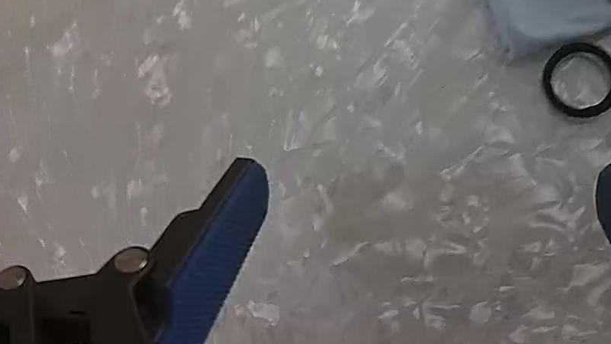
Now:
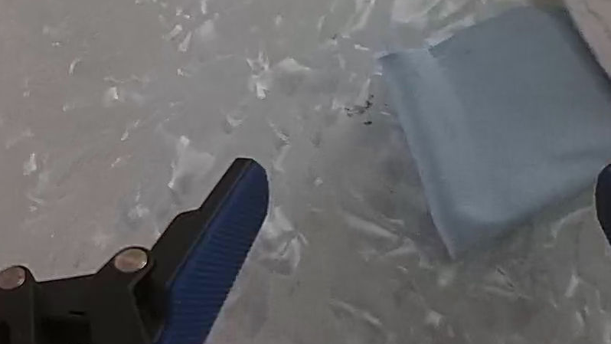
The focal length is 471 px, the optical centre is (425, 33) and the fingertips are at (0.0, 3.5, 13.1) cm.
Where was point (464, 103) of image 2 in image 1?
out of view
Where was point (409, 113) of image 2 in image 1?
out of view
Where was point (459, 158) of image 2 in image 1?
[516, 8]
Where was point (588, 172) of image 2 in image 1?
[586, 26]
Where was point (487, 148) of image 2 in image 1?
[531, 8]
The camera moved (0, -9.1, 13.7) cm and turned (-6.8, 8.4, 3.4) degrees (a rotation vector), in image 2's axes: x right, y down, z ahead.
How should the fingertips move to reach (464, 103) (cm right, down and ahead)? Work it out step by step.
In image 1: out of view, so can't triangulate
Depth by eye ≈ 15.9 cm
Right of the camera = (x − centre x) × depth ÷ focal length = (464 − 425) × 15.9 ÷ 471 = 1.3 cm
Down from the camera = (y − centre y) × depth ÷ focal length = (103 − 33) × 15.9 ÷ 471 = 2.4 cm
From the fingertips = (right, down, depth) − fingertips = (1.3, 2.4, 15.9) − (0.0, 3.5, 13.1) = (1.3, -1.1, 2.8) cm
Between the fingers? no
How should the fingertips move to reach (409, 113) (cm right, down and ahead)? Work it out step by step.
In image 1: out of view, so can't triangulate
Depth by eye ≈ 15.1 cm
Right of the camera = (x − centre x) × depth ÷ focal length = (409 − 425) × 15.1 ÷ 471 = -0.5 cm
Down from the camera = (y − centre y) × depth ÷ focal length = (113 − 33) × 15.1 ÷ 471 = 2.6 cm
From the fingertips = (right, down, depth) − fingertips = (-0.5, 2.6, 15.1) − (0.0, 3.5, 13.1) = (-0.5, -0.9, 2.0) cm
Between the fingers? no
